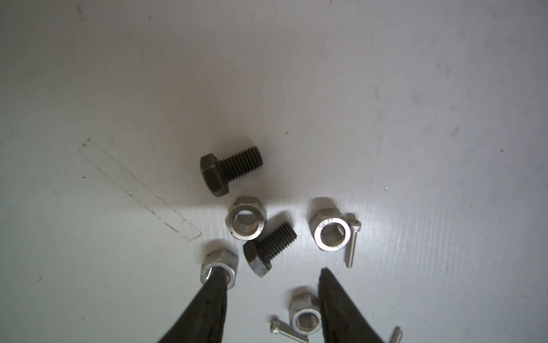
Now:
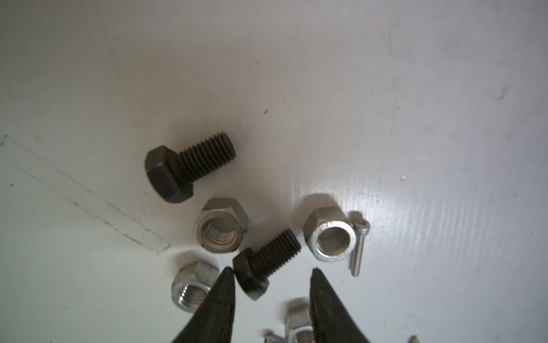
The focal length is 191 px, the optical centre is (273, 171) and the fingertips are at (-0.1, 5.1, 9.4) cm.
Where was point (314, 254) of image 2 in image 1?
[317, 245]
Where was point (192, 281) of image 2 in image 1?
[219, 263]
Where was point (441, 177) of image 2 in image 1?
[414, 189]
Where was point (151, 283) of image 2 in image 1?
[183, 265]
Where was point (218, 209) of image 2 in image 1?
[246, 204]
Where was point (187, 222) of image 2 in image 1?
[217, 215]
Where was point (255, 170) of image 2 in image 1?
[275, 176]
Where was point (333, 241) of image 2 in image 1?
[332, 235]
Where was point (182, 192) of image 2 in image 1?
[224, 188]
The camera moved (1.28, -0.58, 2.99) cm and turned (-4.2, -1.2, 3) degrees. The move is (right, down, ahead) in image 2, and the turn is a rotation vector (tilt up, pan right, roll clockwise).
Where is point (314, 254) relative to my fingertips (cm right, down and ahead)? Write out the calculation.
In image 1: (317, 245)
Lens distortion: small
With the camera's turn undone = (317, 245) rotated by (4.2, 1.2, -3) degrees = (323, 227)
Parallax in y = 227 - 254 = -27 px
Pixels from centre = 227 - 171 = 56 px
Depth = (focal length · move down - pixels from centre · move ahead) / parallax = (191 · (-0.58) - 56 · 2.99) / (-27) = (-110.78 - 167.44) / (-27) = -278.22 / (-27) = 10.3 cm
Right of the camera ≈ 2.2 cm
Down from the camera ≈ 4.2 cm
Offset = (right, down, depth) - fingertips = (2.2, 4.2, 10.3) - (-0.1, 5.1, 9.4) = (2.3, -0.9, 0.9) cm
Would closing now pinch that exact spot? maybe
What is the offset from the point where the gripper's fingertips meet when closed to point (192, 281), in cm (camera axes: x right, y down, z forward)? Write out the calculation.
In image 1: (219, 263)
Lens distortion: small
With the camera's turn undone = (219, 263) rotated by (4.2, 1.2, -3) degrees = (229, 248)
Parallax in x = 229 - 192 = 37 px
Pixels from centre = 229 - 273 = -44 px
Depth = (focal length · move right - pixels from centre · move ahead) / parallax = (191 · 1.28 - (-44) · 2.99) / 37 = (244.48 - (-131.56)) / 37 = 376.04 / 37 = 10.2 cm
Right of the camera ≈ -4.4 cm
Down from the camera ≈ 5.5 cm
Offset = (right, down, depth) - fingertips = (-4.4, 5.5, 10.2) - (-0.1, 5.1, 9.4) = (-4.3, 0.4, 0.8) cm
Would closing now pinch that exact spot? maybe
